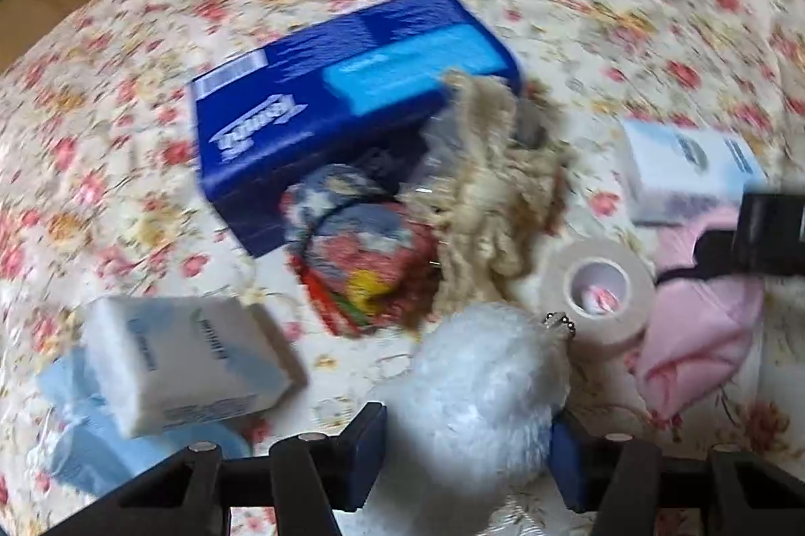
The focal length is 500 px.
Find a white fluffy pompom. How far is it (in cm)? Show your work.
Pixel: (483, 388)
Edges: (388, 418), (541, 470)
Apparent size = √((541 - 388)² + (470 - 418)²) = 162 px
Actual size ≈ 4.3 cm
Distance from the camera = focal length × actual size / apparent size = 500 × 4.3 / 162 = 13.3 cm
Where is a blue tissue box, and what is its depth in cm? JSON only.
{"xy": [349, 89], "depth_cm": 19.8}
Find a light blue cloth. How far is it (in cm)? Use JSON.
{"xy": [96, 458], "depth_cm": 14.3}
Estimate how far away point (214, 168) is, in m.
0.19
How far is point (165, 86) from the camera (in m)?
0.28
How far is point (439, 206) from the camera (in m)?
0.19
